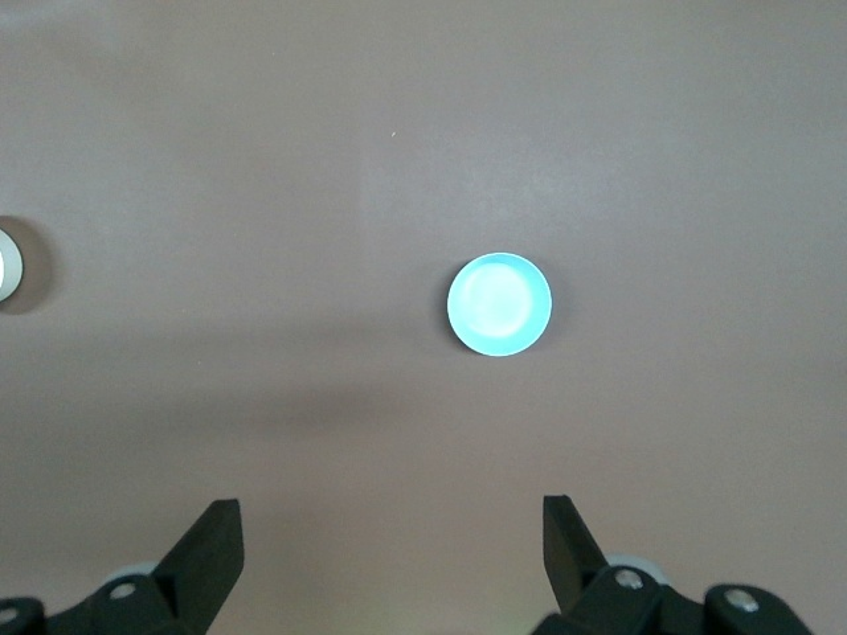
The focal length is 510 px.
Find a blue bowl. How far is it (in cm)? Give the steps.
Pixel: (499, 304)
Opposite edges: (446, 304), (552, 304)
Span in the image = 552 − 446 = 106 px
Actual span ≈ 12.6 cm
Distance from the camera = focal length × actual span ÷ span in the image = 510 × 12.6 ÷ 106 = 60.6 cm
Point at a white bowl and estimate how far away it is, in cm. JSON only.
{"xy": [11, 265], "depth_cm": 60.2}
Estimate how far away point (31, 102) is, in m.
0.602
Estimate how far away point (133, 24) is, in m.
0.589
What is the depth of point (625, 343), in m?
0.645
